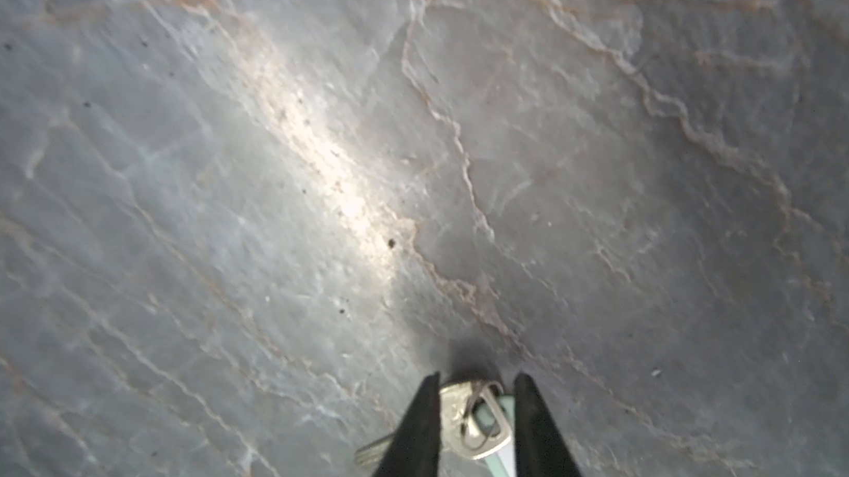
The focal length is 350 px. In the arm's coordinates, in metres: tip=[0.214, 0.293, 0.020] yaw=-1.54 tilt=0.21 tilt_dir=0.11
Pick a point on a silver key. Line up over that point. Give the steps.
Silver key: at (466, 417)
Spot straight below the gripper: (472, 367)
Gap right in the picture ≈ -0.002 m
Gap up in the picture ≈ -0.014 m
Picture right, in the arm's axes = (cos(yaw), sin(yaw)) = (cos(-1.54), sin(-1.54)) = (0.031, -1.000)
Picture up, in the arm's axes = (-sin(yaw), cos(yaw)) = (1.000, 0.031)
Move = gap right · picture right + gap up · picture up = -0.002 · (0.031, -1.000) + (-0.014) · (1.000, 0.031) = (-0.014, 0.002) m
New position = tip + move = (0.214, 0.293) + (-0.014, 0.002) = (0.200, 0.295) m
Length of the move = √((-0.014)² + 0.002²) = 0.014 m
Already lined up (within 0.02 m)? 0.014 < 0.02, so yes
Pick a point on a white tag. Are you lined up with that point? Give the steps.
White tag: at (503, 469)
Spot straight below the gripper: (472, 367)
Gap right in the picture ≈ 0.010 m
Gap up in the picture ≈ -0.035 m
Picture right, in the arm's axes = (cos(yaw), sin(yaw)) = (cos(-1.54), sin(-1.54)) = (0.031, -1.000)
Picture up, in the arm's axes = (-sin(yaw), cos(yaw)) = (1.000, 0.031)
Move = gap right · picture right + gap up · picture up = 0.010 · (0.031, -1.000) + (-0.035) · (1.000, 0.031) = (-0.035, -0.011) m
New position = tip + move = (0.214, 0.293) + (-0.035, -0.011) = (0.179, 0.282) m
Length of the move = √((-0.035)² + (-0.011)²) = 0.037 m
Lined up (within 0.02 m)? 0.037 ≥ 0.02, so no
